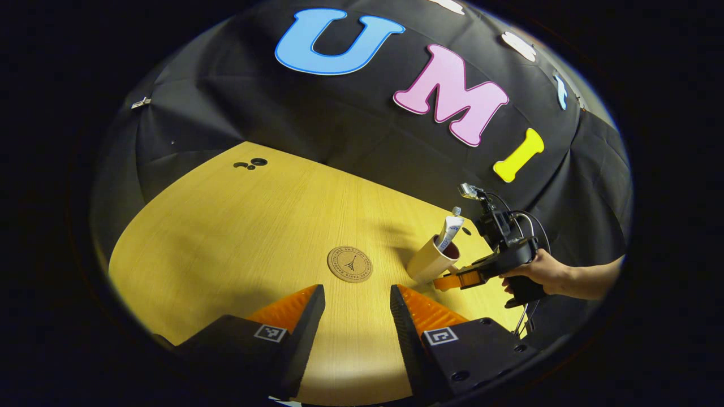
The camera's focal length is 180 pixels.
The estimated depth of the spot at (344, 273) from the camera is 30.0 cm.
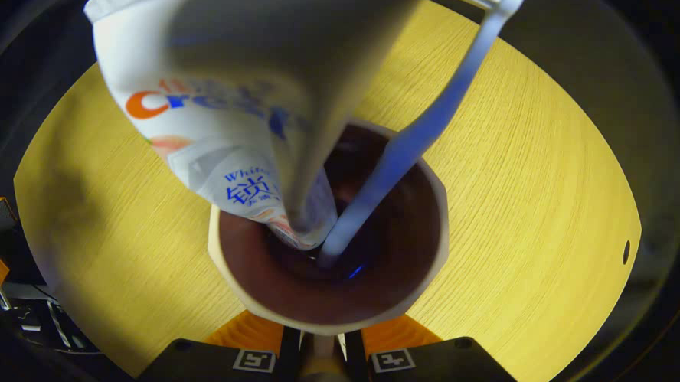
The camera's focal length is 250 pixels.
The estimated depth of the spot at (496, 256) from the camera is 18.0 cm.
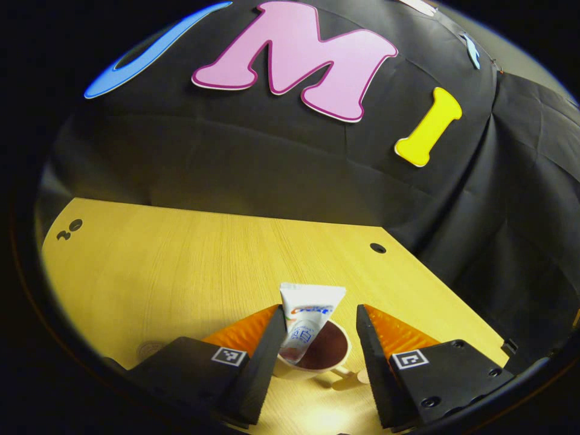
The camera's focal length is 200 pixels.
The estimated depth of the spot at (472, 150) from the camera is 44.6 cm.
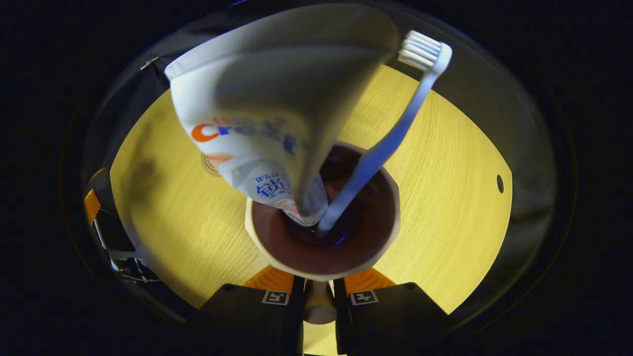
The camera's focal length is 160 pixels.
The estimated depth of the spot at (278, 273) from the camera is 9.4 cm.
